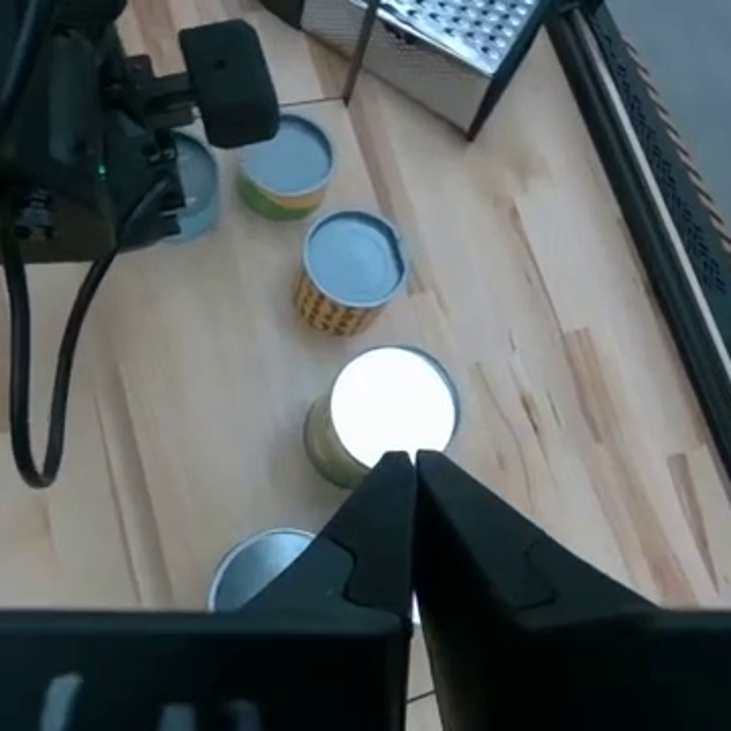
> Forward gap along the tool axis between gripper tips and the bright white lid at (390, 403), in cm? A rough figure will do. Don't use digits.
twenty-one centimetres
